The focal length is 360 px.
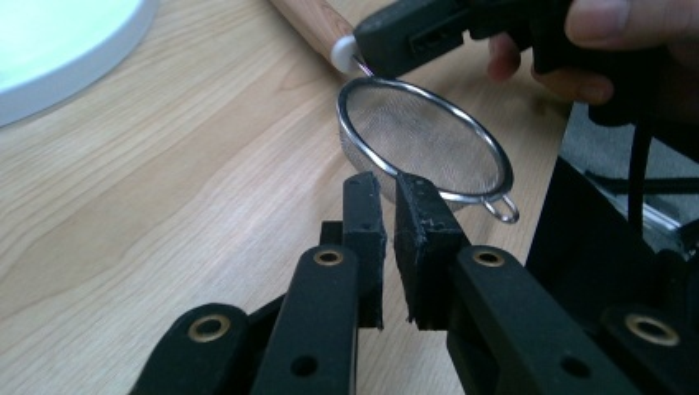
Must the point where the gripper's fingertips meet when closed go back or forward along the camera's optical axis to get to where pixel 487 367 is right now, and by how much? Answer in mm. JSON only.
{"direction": "back", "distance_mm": 52}

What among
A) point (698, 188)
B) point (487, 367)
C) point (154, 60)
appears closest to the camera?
point (487, 367)

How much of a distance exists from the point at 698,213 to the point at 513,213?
157.1 centimetres

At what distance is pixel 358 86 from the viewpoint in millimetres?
150

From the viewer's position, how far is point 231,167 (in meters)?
0.135

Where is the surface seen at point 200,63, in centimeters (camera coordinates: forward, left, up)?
(16.1, 6.8, 6.1)

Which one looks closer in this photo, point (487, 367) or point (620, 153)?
point (487, 367)

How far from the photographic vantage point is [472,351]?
0.065 metres

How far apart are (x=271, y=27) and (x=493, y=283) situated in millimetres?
178

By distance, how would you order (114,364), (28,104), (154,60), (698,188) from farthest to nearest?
(698,188) > (154,60) > (28,104) > (114,364)

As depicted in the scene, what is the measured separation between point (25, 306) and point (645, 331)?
0.461ft

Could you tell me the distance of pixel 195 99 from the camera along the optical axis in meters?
0.149

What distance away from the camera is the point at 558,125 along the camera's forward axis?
7.87 inches

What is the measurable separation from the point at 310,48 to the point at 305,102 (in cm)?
4.1

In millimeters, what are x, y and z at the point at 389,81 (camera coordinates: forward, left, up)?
(160, -18, 52)

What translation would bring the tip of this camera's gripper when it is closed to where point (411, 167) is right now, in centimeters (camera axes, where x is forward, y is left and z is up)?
(3.2, -1.5, 2.0)

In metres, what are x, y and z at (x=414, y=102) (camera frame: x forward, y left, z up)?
(0.169, -0.031, 0.045)

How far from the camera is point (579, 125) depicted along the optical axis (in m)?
1.367

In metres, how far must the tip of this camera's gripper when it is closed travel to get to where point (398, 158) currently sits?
0.040

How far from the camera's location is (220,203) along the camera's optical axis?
0.126 meters

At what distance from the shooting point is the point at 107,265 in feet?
0.349

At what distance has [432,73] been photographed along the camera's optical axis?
200 millimetres

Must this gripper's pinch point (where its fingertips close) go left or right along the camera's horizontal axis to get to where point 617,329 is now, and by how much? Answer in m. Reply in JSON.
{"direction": "right", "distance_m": 0.032}

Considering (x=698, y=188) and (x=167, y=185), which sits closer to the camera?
(x=167, y=185)

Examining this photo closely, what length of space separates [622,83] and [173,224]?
0.199m

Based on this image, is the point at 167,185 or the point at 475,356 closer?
the point at 475,356

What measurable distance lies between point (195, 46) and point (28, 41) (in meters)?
0.060
